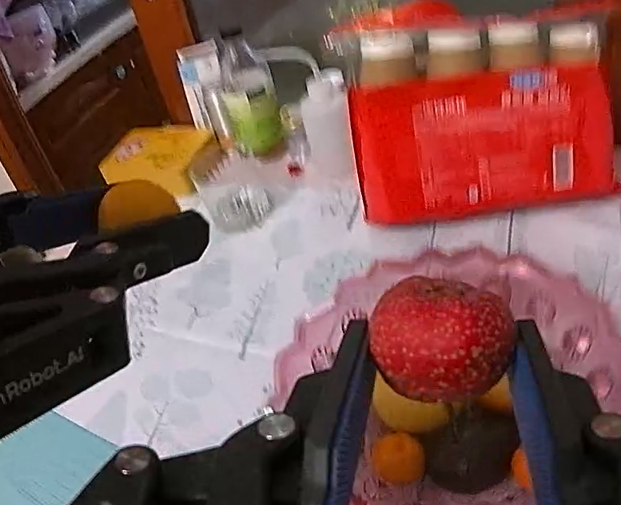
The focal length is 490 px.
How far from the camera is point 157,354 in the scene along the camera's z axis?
0.51m

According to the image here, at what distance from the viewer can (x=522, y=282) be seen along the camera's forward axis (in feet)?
1.26

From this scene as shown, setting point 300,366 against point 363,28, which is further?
point 363,28

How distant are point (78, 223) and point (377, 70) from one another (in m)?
0.37

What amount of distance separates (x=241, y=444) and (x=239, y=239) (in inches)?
20.71

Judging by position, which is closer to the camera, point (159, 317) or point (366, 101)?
point (366, 101)

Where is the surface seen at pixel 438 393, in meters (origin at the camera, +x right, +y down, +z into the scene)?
(0.026, 0.031, 0.101)

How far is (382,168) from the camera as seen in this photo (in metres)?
0.49

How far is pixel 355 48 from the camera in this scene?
468 millimetres

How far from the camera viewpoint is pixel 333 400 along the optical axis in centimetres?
8.8

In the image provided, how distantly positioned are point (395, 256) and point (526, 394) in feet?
1.40

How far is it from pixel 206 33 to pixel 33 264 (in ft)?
2.27

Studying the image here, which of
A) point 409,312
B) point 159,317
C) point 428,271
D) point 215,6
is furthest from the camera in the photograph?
point 215,6

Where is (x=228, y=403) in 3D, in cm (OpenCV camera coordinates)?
(-8.2, 14.1, 44.3)

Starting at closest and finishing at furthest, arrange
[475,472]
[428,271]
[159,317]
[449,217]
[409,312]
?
[409,312] → [475,472] → [428,271] → [449,217] → [159,317]

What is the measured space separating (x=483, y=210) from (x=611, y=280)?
0.16 metres

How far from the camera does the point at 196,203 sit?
67.2 centimetres

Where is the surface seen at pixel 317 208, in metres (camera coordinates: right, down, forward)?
(0.009, -0.053, 0.602)

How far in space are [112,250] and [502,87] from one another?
1.366 ft

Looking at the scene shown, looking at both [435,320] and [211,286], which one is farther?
[211,286]

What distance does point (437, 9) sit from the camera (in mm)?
458

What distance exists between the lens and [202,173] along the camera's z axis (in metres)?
0.70

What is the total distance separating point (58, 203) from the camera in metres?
0.16
